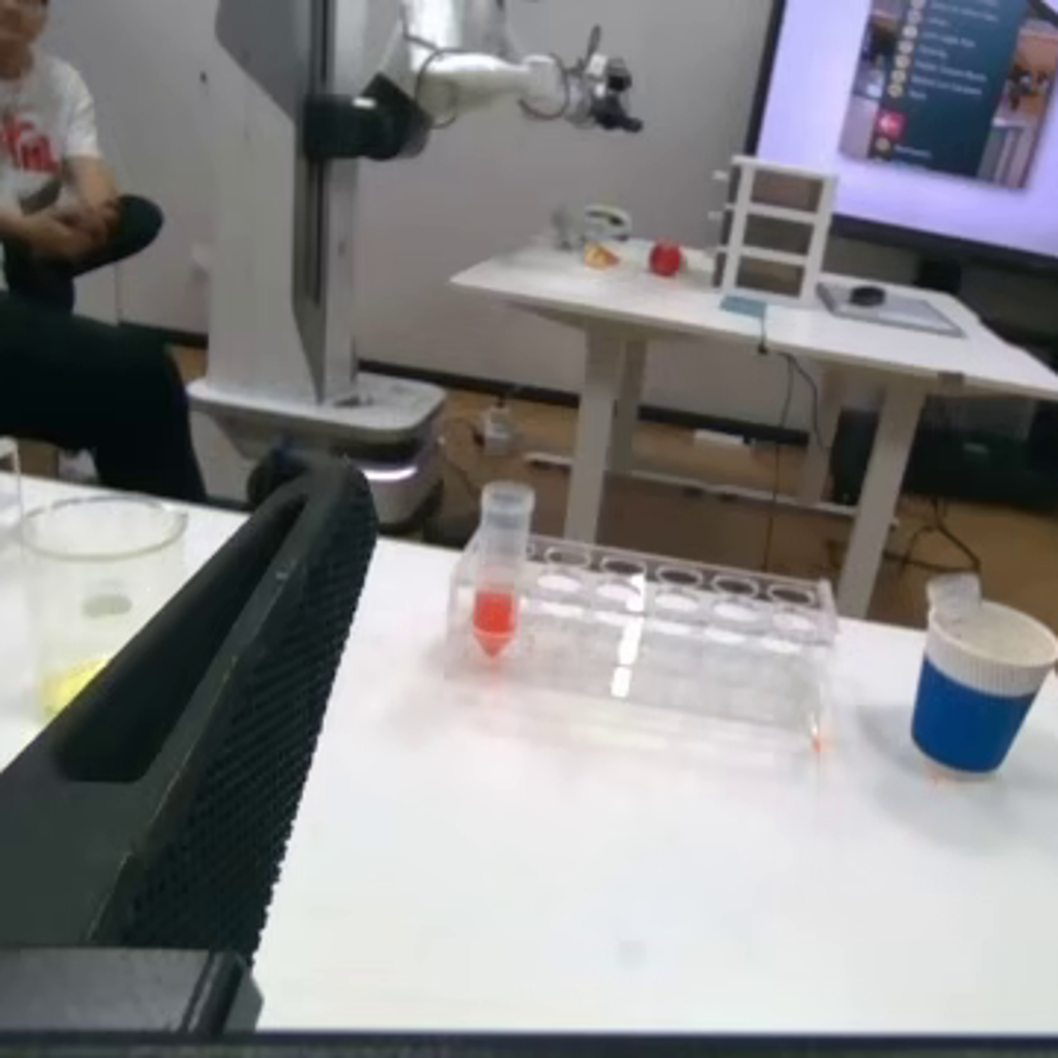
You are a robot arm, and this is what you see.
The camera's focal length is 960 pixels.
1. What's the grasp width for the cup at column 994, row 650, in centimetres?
The cup at column 994, row 650: about 6.5 cm.
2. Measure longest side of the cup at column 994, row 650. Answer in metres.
I make the cup at column 994, row 650 about 0.102 m.
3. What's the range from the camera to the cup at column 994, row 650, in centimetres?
Depth: 58.4 cm.
